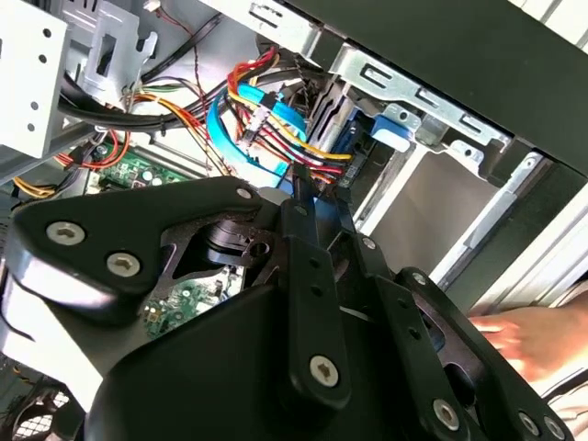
Tell me how much more distant the spot at pixel 479,273 is than the spot at pixel 82,201.
10.2 centimetres
Determine the distance from the spot at pixel 82,201 to the spot at pixel 315,358.
5.9 centimetres
The spot at pixel 315,358 closer than the spot at pixel 174,193? Return a boolean.
True
What depth does the camera see the spot at pixel 447,139 at?
16.9 centimetres
Estimate the camera's range to the spot at pixel 357,240.
12.6 centimetres
What's the distance to the spot at pixel 93,28 from the camera position?
27.6 centimetres
Roughly how far is the spot at pixel 479,273 from the spot at pixel 174,193 in the actual scene?
15.4 centimetres
